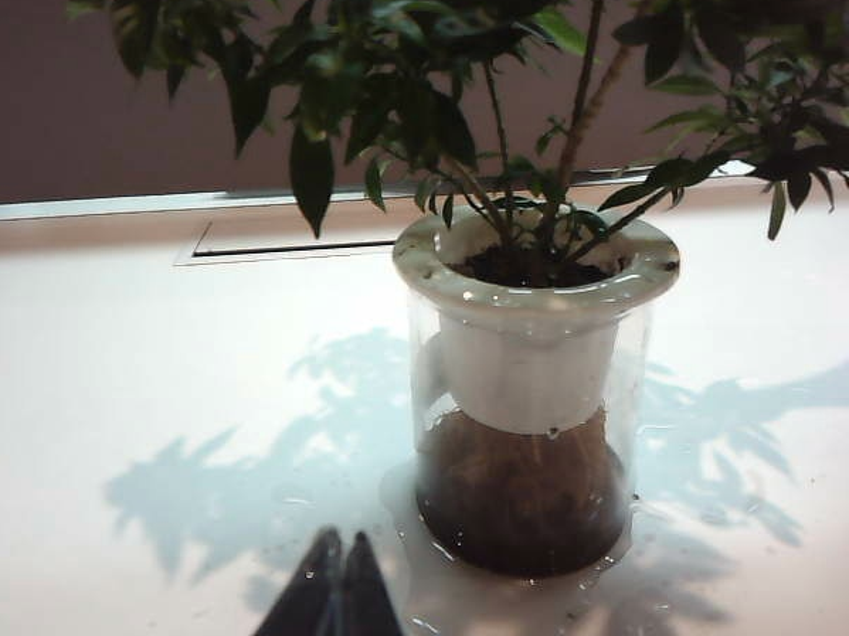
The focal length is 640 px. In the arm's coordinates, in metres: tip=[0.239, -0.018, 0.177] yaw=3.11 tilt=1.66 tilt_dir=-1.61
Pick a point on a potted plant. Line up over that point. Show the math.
Potted plant: pixel (530, 410)
Spot straight below the gripper: below the image
Gap right in the image ≈ 0.052 m
Gap up in the image ≈ 0.141 m
Image right, in the arm's axes = (cos(yaw), sin(yaw)) = (cos(3.11), sin(3.11)) = (-1.000, 0.032)
Image up, in the arm's axes = (-sin(yaw), cos(yaw)) = (-0.032, -1.000)
Move = gap right · image right + gap up · image up = 0.052 · (-1.000, 0.032) + 0.141 · (-0.032, -1.000) = (-0.057, -0.139) m
Target = tip + move = (0.239, -0.018) + (-0.057, -0.139) = (0.182, -0.157) m
Distance to move = √((-0.057)² + (-0.139)²) = 0.150 m
Lined up before moving (within 0.02 m)? 0.150 ≥ 0.02, so no
